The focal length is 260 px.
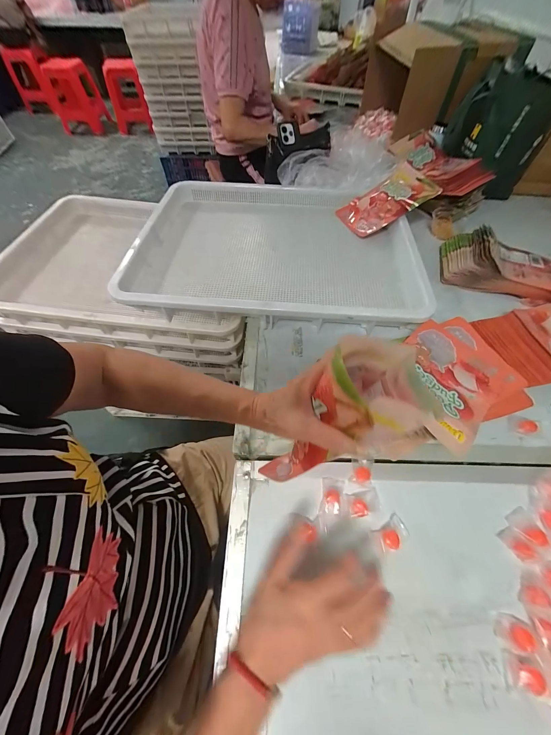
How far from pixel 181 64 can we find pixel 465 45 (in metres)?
1.22

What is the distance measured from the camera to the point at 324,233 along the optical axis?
2.539 feet

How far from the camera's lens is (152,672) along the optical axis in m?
0.28

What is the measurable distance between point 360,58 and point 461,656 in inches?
78.58

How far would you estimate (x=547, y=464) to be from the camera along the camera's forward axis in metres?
0.41

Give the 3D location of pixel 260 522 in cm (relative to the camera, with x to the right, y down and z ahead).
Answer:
(-2.0, 20.9, 35.5)

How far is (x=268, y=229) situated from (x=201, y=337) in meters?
0.41

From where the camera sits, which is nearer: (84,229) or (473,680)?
(473,680)

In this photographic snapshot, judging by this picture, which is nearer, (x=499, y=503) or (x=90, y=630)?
(x=90, y=630)

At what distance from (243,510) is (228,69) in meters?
1.26

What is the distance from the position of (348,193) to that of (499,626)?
0.93 meters

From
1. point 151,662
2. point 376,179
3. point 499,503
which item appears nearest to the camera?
point 151,662

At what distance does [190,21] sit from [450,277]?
4.942 feet

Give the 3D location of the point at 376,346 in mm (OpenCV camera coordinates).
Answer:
(89, -18, 234)

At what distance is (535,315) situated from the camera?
1.793ft

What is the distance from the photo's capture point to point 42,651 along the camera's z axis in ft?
0.54

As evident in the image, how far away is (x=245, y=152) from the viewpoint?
1088mm

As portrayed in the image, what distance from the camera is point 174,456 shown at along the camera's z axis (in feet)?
1.63

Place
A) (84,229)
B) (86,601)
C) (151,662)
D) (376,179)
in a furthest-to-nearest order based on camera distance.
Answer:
(84,229)
(376,179)
(151,662)
(86,601)

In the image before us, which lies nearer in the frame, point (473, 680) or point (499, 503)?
point (473, 680)

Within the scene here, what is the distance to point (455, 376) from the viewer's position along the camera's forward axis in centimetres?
43.7

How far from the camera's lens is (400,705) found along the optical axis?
277 millimetres

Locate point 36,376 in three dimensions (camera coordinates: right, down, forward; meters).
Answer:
(-0.225, 0.009, 0.248)
